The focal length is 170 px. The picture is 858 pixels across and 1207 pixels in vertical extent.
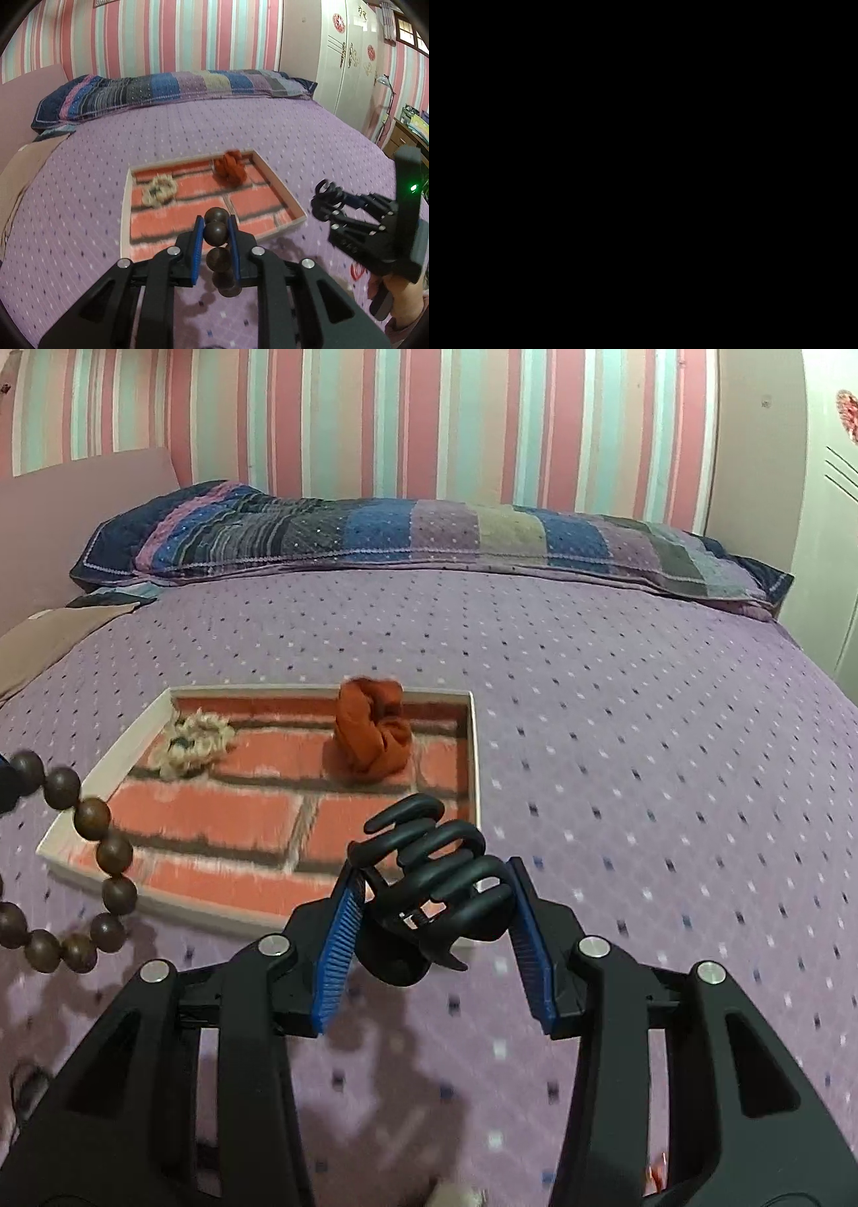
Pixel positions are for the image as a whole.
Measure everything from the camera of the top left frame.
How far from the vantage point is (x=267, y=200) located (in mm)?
342

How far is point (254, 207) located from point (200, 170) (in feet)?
0.54

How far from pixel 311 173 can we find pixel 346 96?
1.55 metres

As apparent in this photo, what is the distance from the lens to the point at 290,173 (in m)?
0.42

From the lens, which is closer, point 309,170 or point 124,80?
point 309,170

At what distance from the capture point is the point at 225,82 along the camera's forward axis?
0.94 meters

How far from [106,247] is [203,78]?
1.02 meters

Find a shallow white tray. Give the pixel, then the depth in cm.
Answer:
[276,178], 35.7 cm

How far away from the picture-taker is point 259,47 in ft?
4.23

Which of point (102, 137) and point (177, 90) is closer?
point (102, 137)

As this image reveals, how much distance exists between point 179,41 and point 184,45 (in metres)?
0.07

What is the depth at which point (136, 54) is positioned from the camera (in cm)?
107.2

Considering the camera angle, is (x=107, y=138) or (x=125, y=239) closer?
(x=125, y=239)

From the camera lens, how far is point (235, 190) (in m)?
0.36

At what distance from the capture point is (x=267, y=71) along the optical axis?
1317mm

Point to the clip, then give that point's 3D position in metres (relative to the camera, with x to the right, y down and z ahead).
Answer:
(326, 194), at (0.142, 0.024, 0.175)

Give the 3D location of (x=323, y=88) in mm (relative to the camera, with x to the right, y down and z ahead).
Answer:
(991, -801, 1099)

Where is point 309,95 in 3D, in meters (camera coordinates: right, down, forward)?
(0.823, -0.695, 1.133)

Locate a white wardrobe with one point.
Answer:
[345, 54]

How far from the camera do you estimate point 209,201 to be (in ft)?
1.11

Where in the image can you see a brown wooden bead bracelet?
(215, 234)

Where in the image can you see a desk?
(407, 133)
